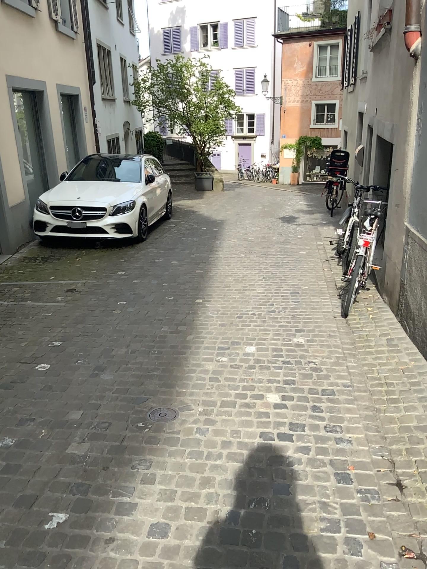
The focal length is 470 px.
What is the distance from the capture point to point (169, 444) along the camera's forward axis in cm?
250

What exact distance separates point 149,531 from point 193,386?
122 cm

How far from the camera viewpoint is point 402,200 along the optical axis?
4.00 m

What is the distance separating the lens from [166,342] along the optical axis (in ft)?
12.4

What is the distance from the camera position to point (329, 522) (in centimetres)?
196

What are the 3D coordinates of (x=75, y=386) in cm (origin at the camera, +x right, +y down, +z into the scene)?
(-90, 71, 311)

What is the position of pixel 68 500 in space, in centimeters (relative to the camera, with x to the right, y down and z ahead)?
(-64, 99, 212)

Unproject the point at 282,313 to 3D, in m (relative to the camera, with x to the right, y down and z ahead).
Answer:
(0.64, 0.32, 4.35)

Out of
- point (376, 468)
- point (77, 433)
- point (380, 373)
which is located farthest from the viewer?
point (380, 373)

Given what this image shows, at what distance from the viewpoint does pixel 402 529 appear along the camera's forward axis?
1934mm

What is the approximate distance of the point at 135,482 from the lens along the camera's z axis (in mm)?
2221

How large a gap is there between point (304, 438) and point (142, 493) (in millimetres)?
907

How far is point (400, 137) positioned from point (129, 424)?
3208 mm

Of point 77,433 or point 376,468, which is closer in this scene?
point 376,468

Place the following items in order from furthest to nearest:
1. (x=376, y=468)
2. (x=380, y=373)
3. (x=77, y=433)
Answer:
(x=380, y=373) → (x=77, y=433) → (x=376, y=468)

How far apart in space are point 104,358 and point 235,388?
3.54ft

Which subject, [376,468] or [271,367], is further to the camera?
[271,367]

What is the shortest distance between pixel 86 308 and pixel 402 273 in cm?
292

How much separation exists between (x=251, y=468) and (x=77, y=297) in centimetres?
314

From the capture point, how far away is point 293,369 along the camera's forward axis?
331 cm

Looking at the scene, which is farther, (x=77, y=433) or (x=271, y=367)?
(x=271, y=367)

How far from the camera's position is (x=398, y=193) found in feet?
13.6

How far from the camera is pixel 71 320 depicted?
4324 millimetres
